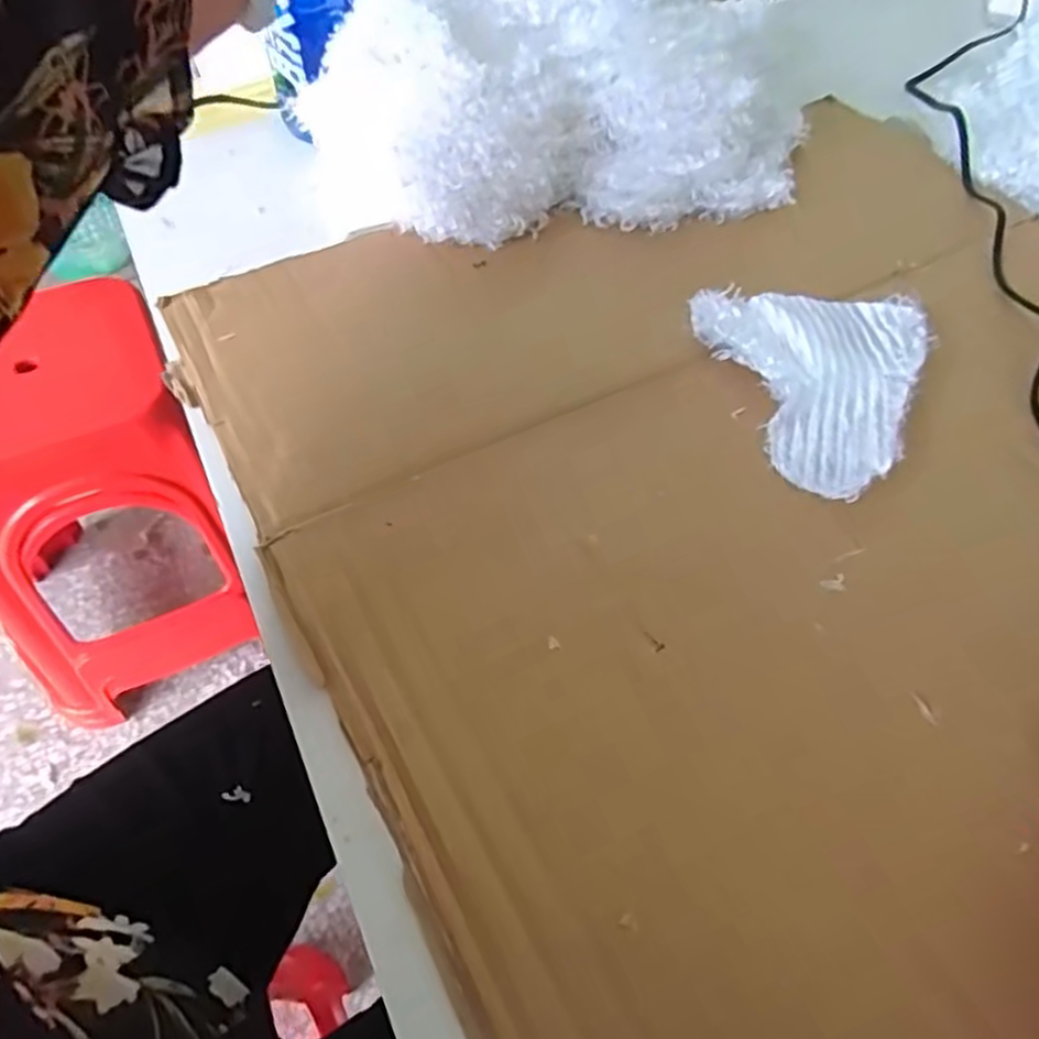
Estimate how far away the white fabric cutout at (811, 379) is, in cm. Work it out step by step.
Edges: (694, 335), (930, 335)
Real size ~ 11.6 cm
Apparent size = 930 - 694 = 236 px
Focal length ~ 750 px
Depth = focal length * real size / apparent size = 750 * 11.6 / 236 = 36.9 cm
